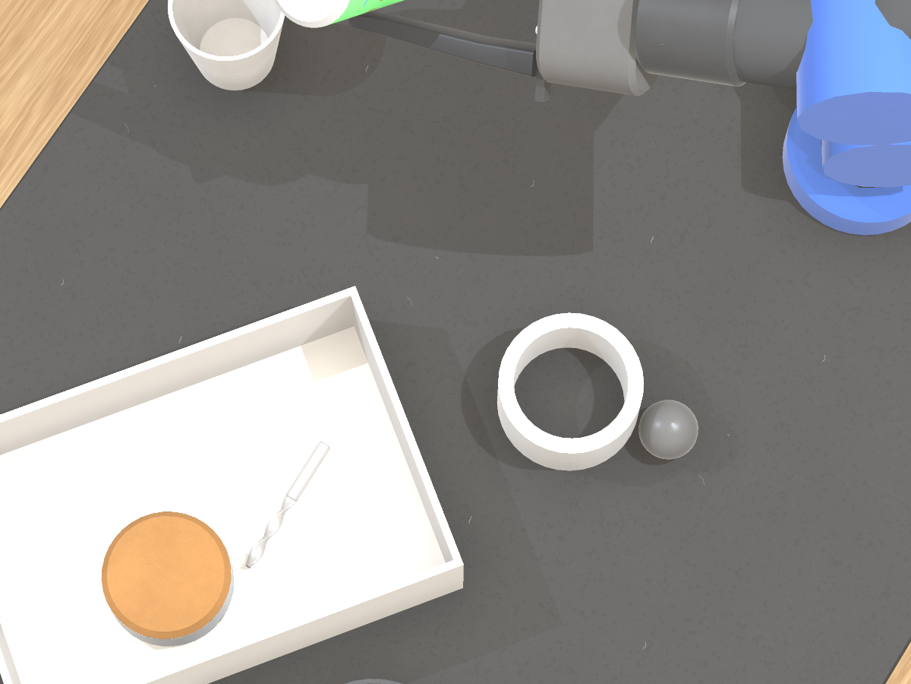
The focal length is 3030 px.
the surface at x=810, y=558 observed depth = 2.02 m
the can located at x=168, y=578 camera range = 1.98 m
the cup located at x=228, y=38 distance from lens = 2.12 m
the surface at x=152, y=457 distance to camera = 2.04 m
true distance the can located at x=168, y=578 to the surface at x=810, y=558 = 0.43 m
the surface at x=340, y=71 depth estimate = 2.12 m
